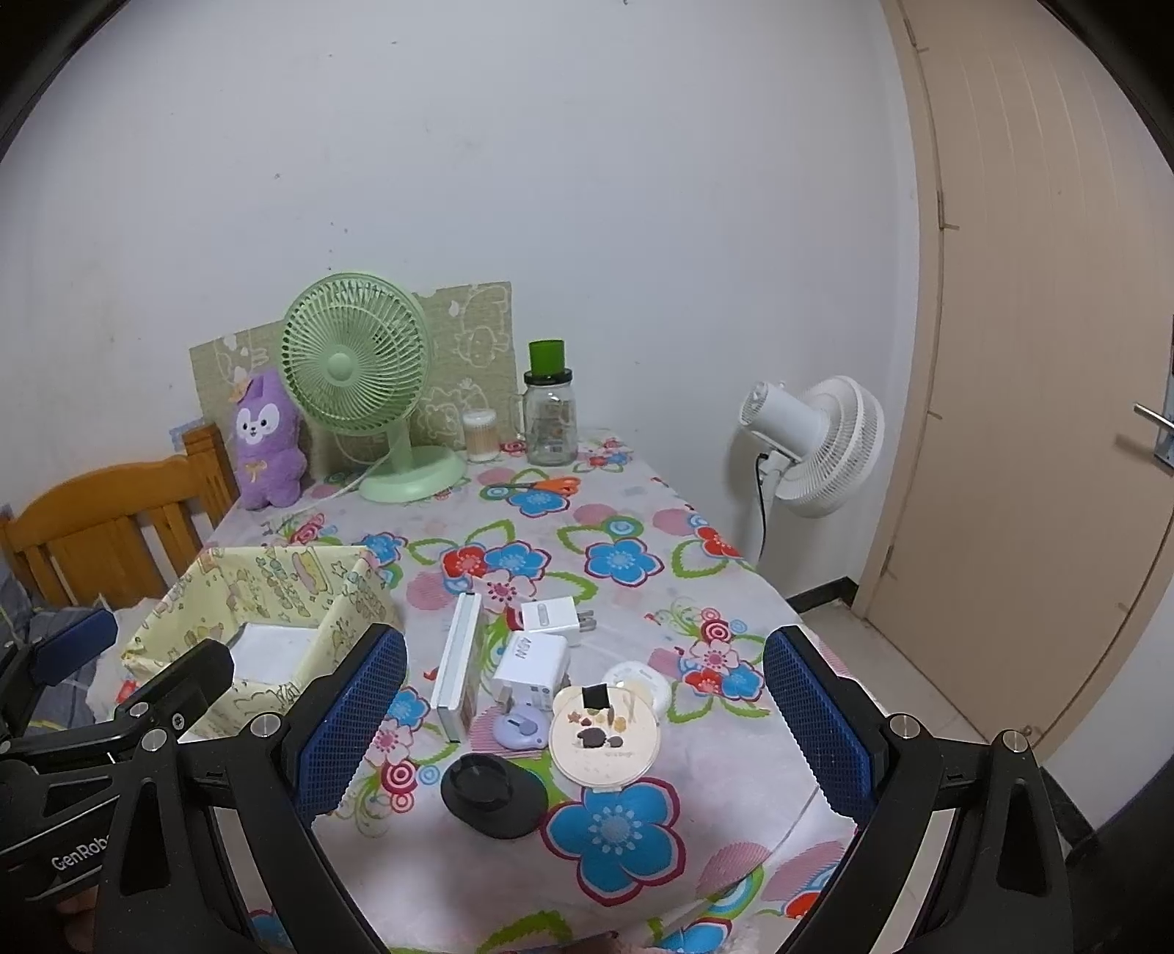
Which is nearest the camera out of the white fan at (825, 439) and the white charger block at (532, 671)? the white charger block
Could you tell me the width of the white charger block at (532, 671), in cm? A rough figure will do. around 5 centimetres
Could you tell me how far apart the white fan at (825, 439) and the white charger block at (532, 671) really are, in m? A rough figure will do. around 0.69 metres
